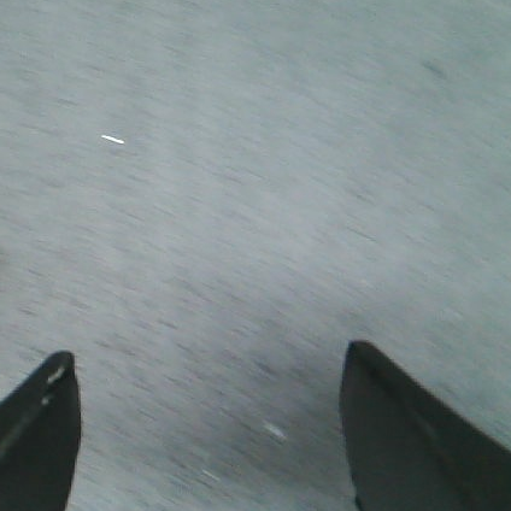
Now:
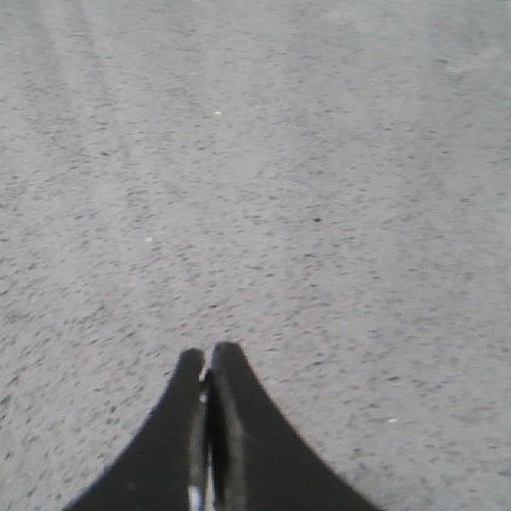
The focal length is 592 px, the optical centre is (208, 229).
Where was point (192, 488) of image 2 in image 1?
on the gripper
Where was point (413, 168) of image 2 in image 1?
out of view
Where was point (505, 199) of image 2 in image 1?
out of view
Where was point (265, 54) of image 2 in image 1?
[452, 261]
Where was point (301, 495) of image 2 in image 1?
on the gripper
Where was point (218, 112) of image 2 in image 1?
hidden
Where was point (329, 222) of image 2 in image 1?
out of view
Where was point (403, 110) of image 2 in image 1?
out of view
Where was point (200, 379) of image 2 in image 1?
on the gripper
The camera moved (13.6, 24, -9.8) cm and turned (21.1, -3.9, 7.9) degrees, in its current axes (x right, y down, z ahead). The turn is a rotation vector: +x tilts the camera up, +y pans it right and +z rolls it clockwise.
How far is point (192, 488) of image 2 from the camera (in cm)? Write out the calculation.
In image 1: it moves with the camera, so can't triangulate
Depth ~ 6.9 cm
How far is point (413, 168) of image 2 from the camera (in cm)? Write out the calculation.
In image 1: out of view, so can't triangulate
Depth ~ 31.5 cm
